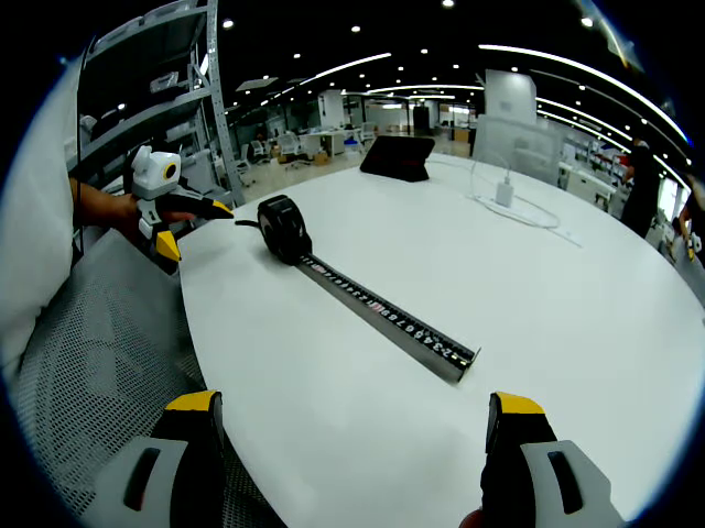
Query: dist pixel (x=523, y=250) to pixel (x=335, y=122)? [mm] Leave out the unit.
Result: 6160
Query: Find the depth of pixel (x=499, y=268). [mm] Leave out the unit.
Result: 251
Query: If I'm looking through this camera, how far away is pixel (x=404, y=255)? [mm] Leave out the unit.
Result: 285
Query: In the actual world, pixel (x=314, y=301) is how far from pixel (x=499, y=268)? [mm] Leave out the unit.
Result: 225
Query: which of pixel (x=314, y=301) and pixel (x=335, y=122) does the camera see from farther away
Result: pixel (x=335, y=122)
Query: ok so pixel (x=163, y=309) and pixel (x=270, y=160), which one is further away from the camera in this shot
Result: pixel (x=270, y=160)
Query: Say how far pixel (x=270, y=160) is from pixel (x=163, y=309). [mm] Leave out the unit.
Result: 5457
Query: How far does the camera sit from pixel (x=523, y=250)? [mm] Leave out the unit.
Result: 279
